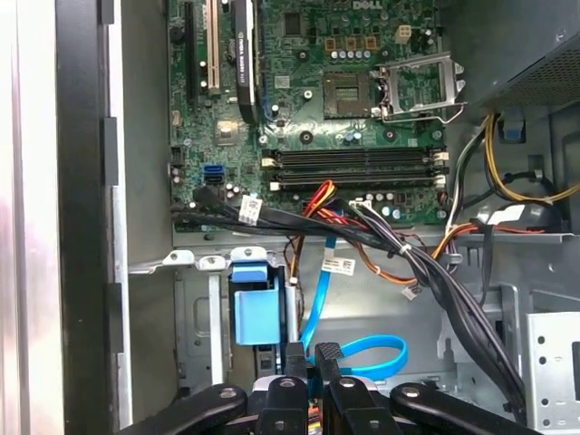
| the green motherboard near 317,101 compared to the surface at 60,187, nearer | The surface at 60,187. |
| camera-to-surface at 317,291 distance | 280 millimetres. |
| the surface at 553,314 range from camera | 175 millimetres. |
